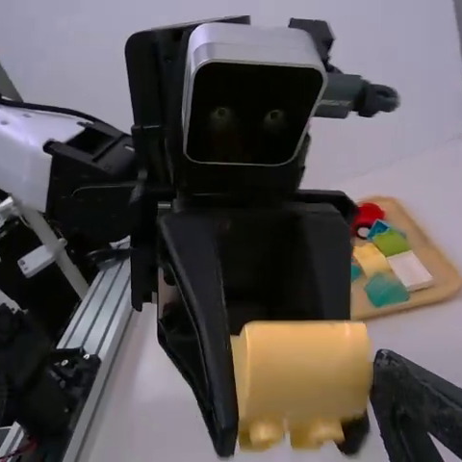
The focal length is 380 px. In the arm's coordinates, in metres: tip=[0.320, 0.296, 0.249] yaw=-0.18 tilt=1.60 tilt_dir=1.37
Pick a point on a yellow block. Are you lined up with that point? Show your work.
Yellow block: pixel (302, 380)
Where the gripper would land if lowered vertically: (208, 411)
Gap right in the image ≈ 0.026 m
Gap up in the image ≈ -0.004 m
Image right, in the arm's axes = (cos(yaw), sin(yaw)) = (cos(-0.18), sin(-0.18)) = (0.984, -0.179)
Image up, in the arm's axes = (-sin(yaw), cos(yaw)) = (0.179, 0.984)
Move = gap right × image right + gap up × image up = 0.026 × (0.984, -0.179) + (-0.004) × (0.179, 0.984) = (0.025, -0.009) m
Target = tip + move = (0.320, 0.296) + (0.025, -0.009) = (0.345, 0.287) m
Distance to move = √(0.025² + (-0.009)²) = 0.027 m
Lined up (within 0.02 m)? 0.027 ≥ 0.02, so no
